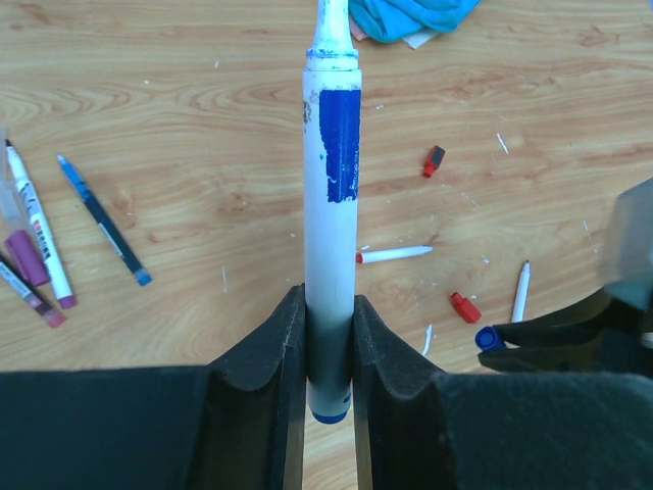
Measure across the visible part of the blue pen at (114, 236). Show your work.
Physical span ≈ 12.1 cm
Edges: (58, 154), (146, 283)
Apparent span = √((146 - 58)² + (283 - 154)²) = 156 px
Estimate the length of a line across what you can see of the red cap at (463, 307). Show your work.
Physical span ≈ 3.5 cm
Edges: (451, 295), (477, 320)
Apparent span = √((477 - 451)² + (320 - 295)²) = 36 px
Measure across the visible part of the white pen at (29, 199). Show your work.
Physical span ≈ 13.6 cm
Edges: (7, 139), (69, 307)
Apparent span = √((69 - 7)² + (307 - 139)²) = 179 px
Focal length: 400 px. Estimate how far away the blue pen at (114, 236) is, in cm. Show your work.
Depth = focal length · physical span / apparent span = 400 · 12.1 / 156 = 31.0 cm
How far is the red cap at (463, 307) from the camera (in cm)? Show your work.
Depth = focal length · physical span / apparent span = 400 · 3.5 / 36 = 38.9 cm
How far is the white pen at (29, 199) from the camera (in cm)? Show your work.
Depth = focal length · physical span / apparent span = 400 · 13.6 / 179 = 30.4 cm
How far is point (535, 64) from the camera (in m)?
0.504
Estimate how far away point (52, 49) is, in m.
0.324
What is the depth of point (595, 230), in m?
0.479
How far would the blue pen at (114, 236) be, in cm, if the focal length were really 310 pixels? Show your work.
Depth = focal length · physical span / apparent span = 310 · 12.1 / 156 = 24.0 cm
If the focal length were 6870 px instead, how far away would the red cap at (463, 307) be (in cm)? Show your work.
Depth = focal length · physical span / apparent span = 6870 · 3.5 / 36 = 667.9 cm
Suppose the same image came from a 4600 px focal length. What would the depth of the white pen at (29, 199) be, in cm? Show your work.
Depth = focal length · physical span / apparent span = 4600 · 13.6 / 179 = 349.5 cm
